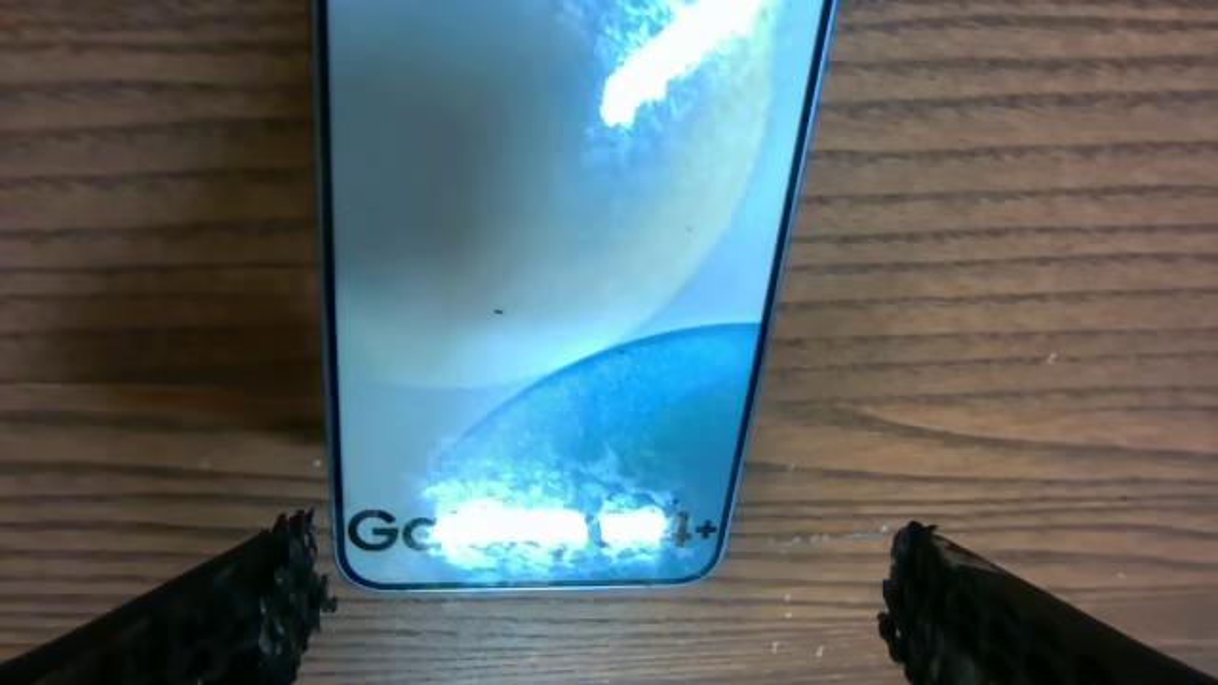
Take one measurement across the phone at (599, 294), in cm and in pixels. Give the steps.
Physical size ~ 7.2 cm
Edges: (326, 294), (775, 294)
Apparent size = 775 - 326 = 449 px
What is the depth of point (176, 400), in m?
0.10
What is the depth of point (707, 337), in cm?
10.6
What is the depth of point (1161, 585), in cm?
16.8
